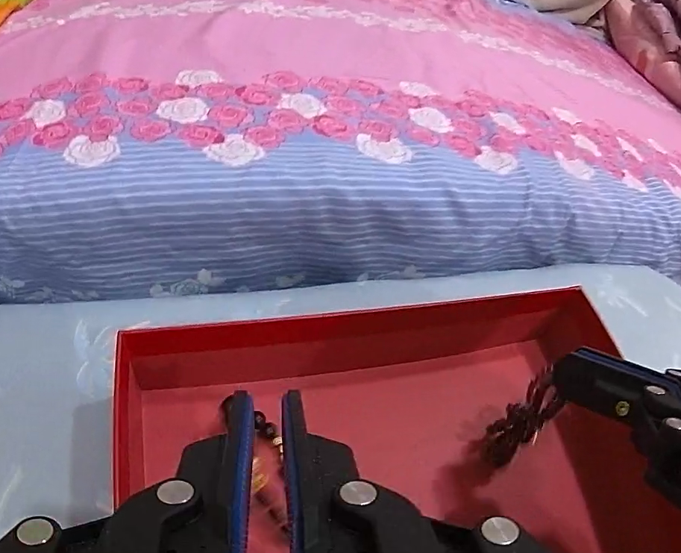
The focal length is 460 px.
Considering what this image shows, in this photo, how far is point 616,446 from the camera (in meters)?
0.202

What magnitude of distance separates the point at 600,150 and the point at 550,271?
20.4 cm

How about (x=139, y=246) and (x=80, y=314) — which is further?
(x=139, y=246)

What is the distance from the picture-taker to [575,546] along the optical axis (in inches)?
7.19

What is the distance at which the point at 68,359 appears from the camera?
0.658 feet

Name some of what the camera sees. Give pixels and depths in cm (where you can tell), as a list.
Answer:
- red tray (340, 333): 20.2 cm
- dark red bead bracelet (520, 422)

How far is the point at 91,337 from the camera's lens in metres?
0.212

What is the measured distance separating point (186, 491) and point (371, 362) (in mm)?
164

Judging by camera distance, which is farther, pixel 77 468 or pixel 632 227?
pixel 632 227

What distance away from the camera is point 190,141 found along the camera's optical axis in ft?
0.900

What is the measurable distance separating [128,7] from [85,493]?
53.1 cm

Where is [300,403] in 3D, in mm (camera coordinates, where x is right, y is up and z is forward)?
(-10, -32, 112)

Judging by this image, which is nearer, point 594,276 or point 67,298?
point 67,298

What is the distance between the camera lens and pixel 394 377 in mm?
231

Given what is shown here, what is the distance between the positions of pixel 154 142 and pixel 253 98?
0.308 feet

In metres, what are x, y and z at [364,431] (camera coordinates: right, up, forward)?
(0.013, -0.073, 0.208)

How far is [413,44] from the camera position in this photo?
1.605 feet

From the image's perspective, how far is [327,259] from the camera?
29.9 cm
